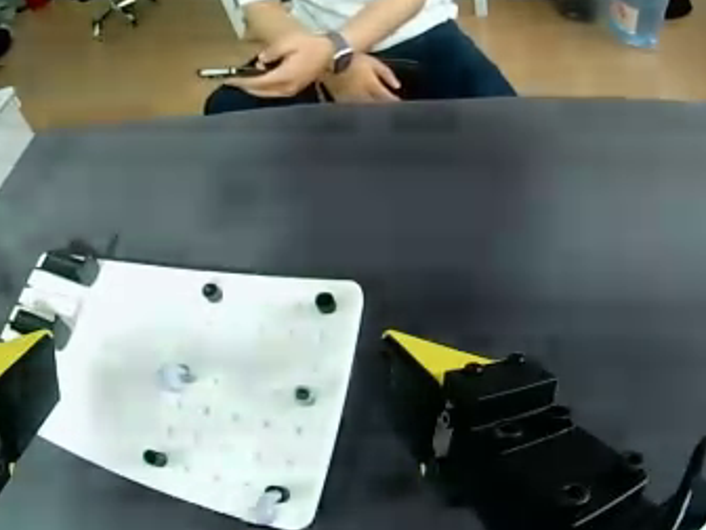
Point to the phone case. Not found
Do you have the board in sight? Yes
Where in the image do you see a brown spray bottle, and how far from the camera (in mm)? No brown spray bottle in this image
In three-dimensional space, how far apart are the point at [435, 223] and the point at [106, 17]? (Unit: mm) Digits only. 3353
